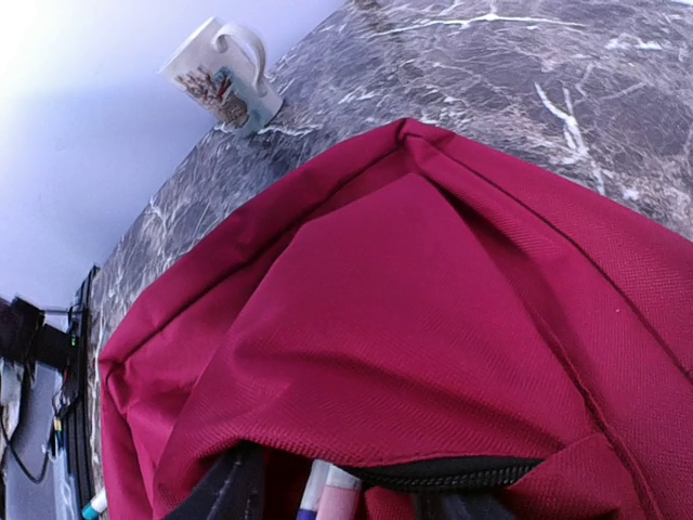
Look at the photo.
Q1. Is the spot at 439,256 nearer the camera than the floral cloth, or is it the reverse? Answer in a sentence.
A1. The camera can't see the floral cloth from here.

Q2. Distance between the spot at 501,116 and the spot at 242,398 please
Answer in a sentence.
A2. It comes to 22.8 centimeters.

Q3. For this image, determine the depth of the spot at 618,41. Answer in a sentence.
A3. I'd say 18.4 centimeters.

